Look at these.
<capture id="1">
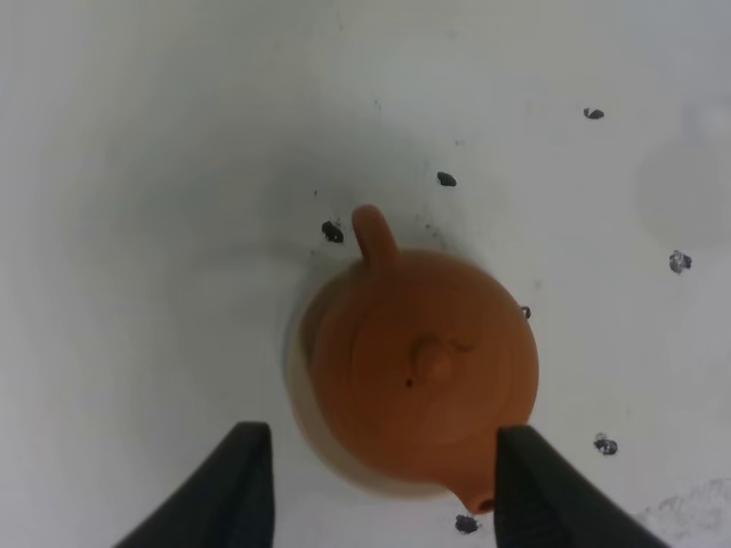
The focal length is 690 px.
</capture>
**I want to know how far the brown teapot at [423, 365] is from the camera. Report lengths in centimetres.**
23.9 centimeters

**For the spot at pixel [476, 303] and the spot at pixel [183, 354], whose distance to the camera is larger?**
The spot at pixel [183, 354]

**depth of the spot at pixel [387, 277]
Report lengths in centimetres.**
26.0 centimeters

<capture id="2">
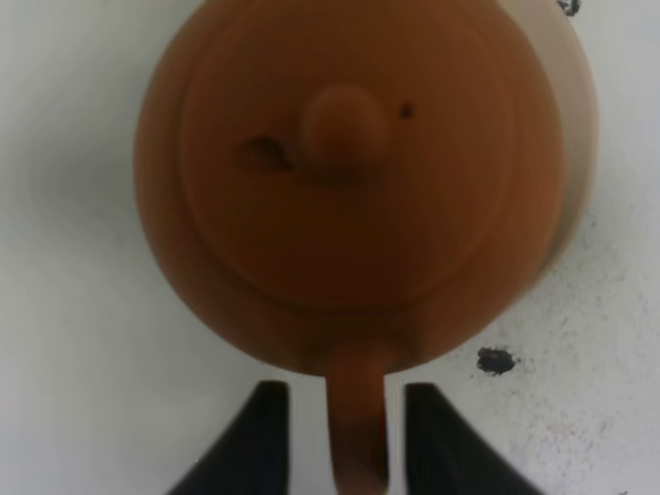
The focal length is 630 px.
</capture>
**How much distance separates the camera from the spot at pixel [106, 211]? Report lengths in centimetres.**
18.5 centimeters

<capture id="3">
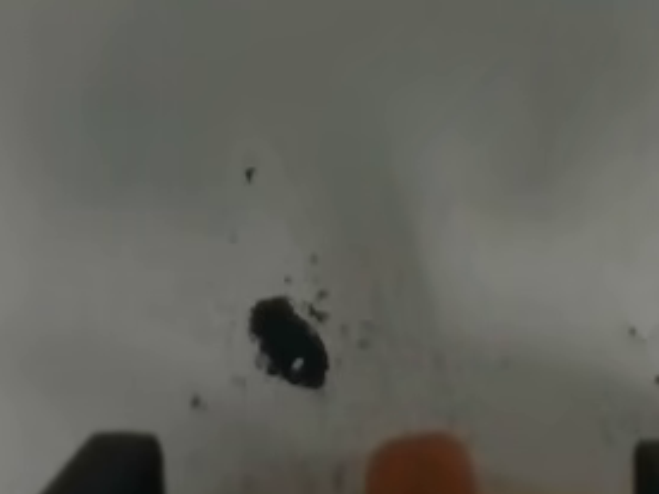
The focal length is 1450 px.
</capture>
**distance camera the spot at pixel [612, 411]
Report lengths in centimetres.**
17.7 centimeters

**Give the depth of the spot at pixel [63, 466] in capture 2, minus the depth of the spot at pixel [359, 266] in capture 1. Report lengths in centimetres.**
-11.8 centimeters

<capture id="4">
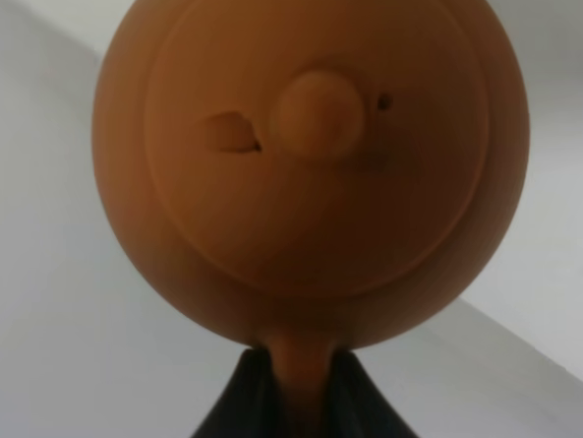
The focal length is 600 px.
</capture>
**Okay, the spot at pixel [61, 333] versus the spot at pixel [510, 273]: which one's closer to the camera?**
The spot at pixel [510, 273]

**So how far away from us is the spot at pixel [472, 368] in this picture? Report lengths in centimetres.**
41.4 centimeters

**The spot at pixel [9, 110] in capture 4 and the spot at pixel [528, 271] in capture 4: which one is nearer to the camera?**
The spot at pixel [528, 271] in capture 4

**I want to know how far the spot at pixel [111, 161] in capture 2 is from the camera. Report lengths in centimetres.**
18.4 centimeters

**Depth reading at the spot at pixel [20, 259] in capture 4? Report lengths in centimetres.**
39.4 centimeters

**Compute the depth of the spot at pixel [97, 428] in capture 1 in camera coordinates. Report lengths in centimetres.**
30.6 centimeters

